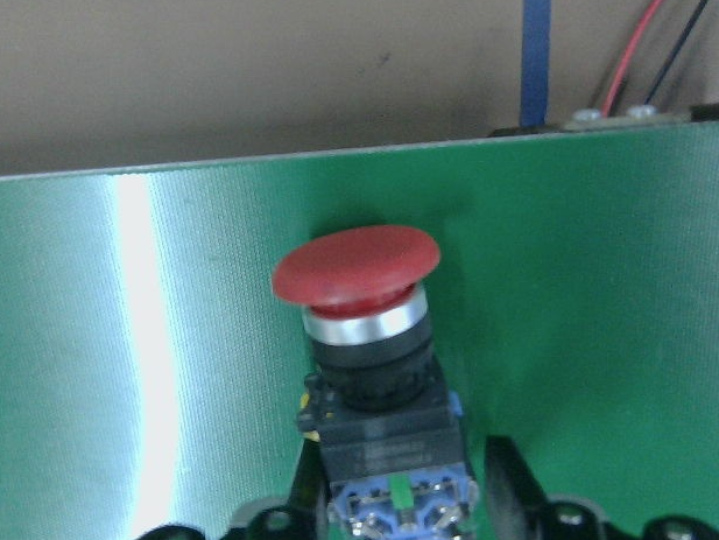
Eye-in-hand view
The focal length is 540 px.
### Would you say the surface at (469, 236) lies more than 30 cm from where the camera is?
nope

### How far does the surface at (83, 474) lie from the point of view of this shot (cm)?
16 cm

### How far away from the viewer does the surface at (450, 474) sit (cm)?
13 cm

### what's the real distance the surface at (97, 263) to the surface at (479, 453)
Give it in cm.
12 cm

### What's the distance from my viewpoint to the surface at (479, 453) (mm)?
158 mm

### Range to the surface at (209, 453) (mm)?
160 mm

